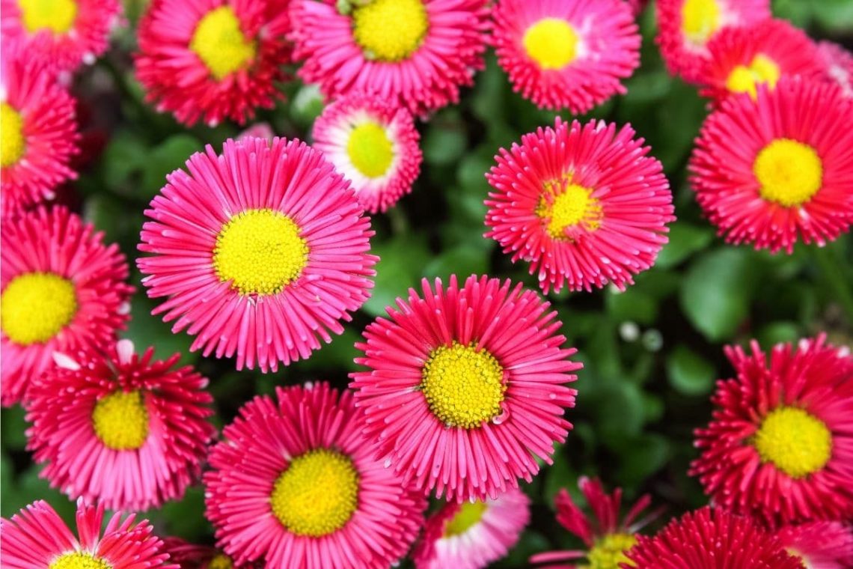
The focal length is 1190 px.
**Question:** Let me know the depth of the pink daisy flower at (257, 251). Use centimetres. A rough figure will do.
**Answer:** Estimated at 19 centimetres.

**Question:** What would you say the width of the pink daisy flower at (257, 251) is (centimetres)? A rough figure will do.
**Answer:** Approximately 4 centimetres.

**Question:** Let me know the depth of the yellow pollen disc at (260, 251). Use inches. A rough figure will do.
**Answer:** It's about 8 inches away.

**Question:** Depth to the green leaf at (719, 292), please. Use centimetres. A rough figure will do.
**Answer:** I'd estimate 25 centimetres.

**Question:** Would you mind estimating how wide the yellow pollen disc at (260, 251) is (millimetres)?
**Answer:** I'd say 15 millimetres.

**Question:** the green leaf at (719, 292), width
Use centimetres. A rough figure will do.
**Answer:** Something like 2 centimetres.

